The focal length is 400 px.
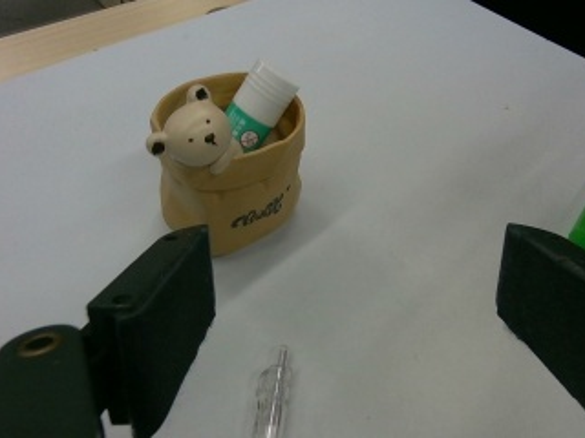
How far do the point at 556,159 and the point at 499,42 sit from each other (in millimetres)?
175

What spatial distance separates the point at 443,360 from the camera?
213 millimetres

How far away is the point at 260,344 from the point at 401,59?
307mm

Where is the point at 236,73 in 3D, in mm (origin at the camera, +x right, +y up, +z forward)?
(-31, 82, 226)

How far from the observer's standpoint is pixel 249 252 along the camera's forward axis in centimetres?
24.8

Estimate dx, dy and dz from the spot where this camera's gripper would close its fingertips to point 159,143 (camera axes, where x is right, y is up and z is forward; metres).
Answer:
(-0.073, 0.039, 0.057)

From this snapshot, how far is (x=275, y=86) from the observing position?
19.9 centimetres

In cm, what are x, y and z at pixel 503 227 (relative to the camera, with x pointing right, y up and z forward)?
(15.0, -0.6, 27.0)

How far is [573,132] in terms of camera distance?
334 mm

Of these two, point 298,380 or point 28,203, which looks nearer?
point 298,380

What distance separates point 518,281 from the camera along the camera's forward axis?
8.6 centimetres

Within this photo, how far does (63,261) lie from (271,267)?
11.9 centimetres

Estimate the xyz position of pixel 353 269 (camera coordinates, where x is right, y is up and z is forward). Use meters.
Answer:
(0.038, -0.031, 0.244)

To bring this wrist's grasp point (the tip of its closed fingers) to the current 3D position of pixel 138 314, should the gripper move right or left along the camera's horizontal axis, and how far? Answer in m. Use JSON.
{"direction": "left", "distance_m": 0.044}

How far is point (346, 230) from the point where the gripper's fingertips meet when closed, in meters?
0.149

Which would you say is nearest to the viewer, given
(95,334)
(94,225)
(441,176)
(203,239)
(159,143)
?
(95,334)

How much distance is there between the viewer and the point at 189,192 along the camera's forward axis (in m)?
0.204

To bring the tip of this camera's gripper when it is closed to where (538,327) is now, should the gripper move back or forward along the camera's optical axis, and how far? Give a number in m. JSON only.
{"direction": "back", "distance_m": 0.031}

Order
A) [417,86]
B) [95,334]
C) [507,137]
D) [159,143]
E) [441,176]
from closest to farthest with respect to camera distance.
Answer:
[95,334]
[159,143]
[441,176]
[507,137]
[417,86]

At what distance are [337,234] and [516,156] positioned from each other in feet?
0.575

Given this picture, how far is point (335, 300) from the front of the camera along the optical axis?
0.231 meters

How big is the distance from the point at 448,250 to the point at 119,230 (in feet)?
0.687

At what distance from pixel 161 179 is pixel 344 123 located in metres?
0.161

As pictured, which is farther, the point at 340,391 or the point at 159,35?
the point at 159,35

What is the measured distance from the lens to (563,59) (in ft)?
1.315

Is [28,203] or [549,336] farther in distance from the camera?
[28,203]

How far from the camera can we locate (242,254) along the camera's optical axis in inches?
9.71
